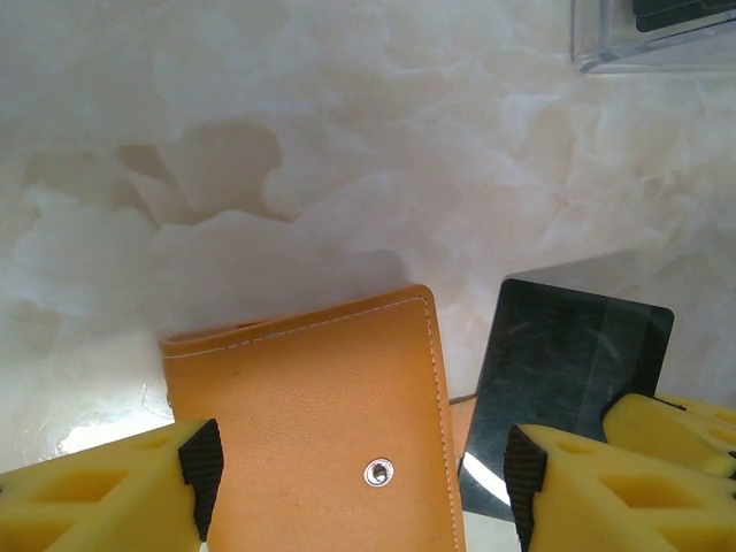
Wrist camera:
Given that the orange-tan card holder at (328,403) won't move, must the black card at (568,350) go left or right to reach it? left
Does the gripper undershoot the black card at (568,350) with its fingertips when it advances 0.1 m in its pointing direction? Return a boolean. false
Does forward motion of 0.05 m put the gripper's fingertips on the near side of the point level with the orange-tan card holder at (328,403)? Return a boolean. false
